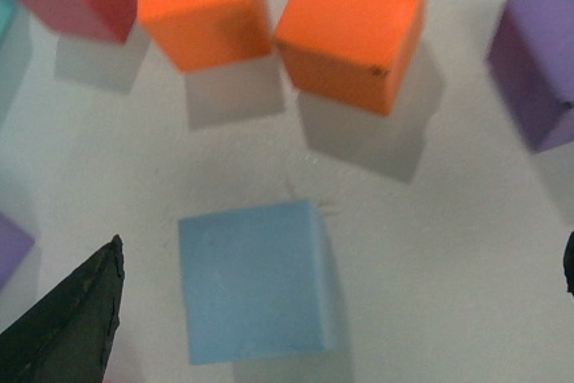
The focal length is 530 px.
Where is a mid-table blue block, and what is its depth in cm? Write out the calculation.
Pixel: (255, 263)
Edges: (249, 209), (266, 357)
Size in the image = √((266 − 249)² + (357 − 209)²) = 149 px
Real size ≈ 6.0 cm
Depth = focal length × real size ÷ size in the image = 530 × 6.0 ÷ 149 = 21.3 cm
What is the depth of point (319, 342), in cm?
20.5
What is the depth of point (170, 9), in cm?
27.8
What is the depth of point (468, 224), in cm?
27.2
